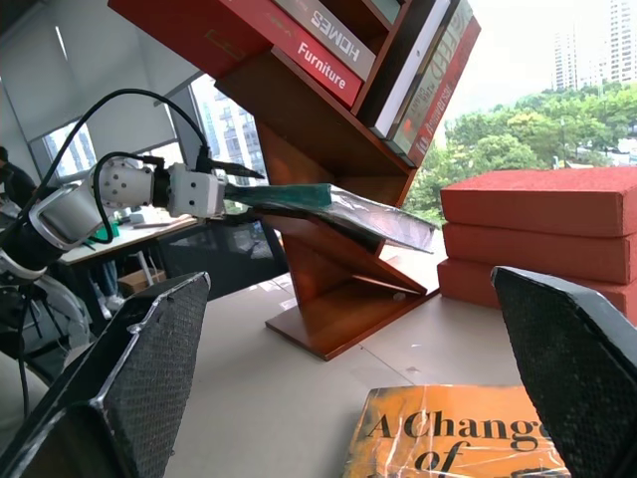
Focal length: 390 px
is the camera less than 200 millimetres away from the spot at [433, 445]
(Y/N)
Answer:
N
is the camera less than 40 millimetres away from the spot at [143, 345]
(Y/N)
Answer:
N
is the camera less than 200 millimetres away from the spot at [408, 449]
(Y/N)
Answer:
N
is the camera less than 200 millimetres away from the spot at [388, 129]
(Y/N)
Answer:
N
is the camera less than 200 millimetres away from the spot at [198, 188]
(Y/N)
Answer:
N
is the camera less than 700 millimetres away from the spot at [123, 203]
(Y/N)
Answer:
Y
